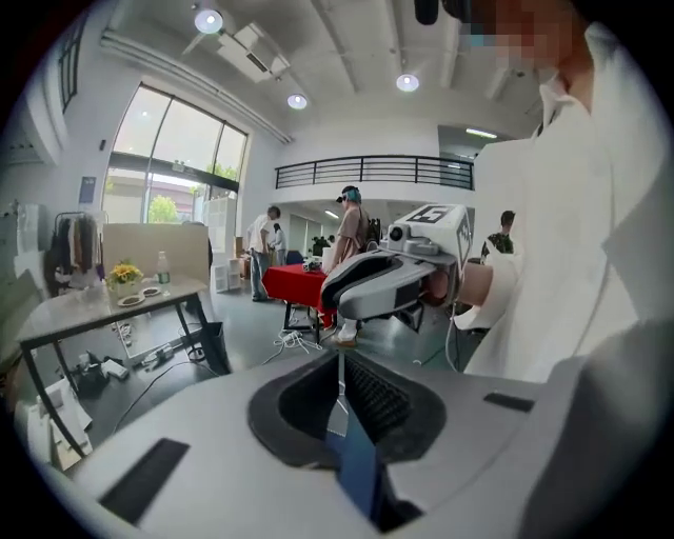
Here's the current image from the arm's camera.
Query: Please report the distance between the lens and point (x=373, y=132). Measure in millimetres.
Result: 3700 mm
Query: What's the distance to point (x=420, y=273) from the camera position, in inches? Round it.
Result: 5 in
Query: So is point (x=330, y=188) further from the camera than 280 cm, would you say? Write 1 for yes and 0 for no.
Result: 1
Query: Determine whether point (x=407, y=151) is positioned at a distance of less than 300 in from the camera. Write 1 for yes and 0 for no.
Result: 1
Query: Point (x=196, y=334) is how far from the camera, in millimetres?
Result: 1281 mm
